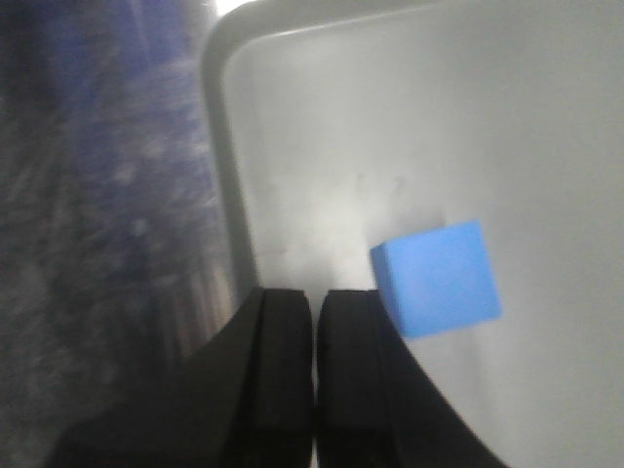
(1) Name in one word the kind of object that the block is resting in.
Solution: Tray
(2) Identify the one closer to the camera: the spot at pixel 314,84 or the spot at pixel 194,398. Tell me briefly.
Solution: The spot at pixel 194,398, I think.
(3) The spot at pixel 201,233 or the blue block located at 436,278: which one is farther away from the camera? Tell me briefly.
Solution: The spot at pixel 201,233 is further away.
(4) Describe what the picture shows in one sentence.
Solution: A black gripper is above a light grey tray with a raised rim that holds a blue block, with a dark, mottled surface to the left.
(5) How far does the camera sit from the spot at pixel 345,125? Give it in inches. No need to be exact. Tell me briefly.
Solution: 8 inches.
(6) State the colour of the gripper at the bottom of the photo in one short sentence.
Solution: The gripper is black.
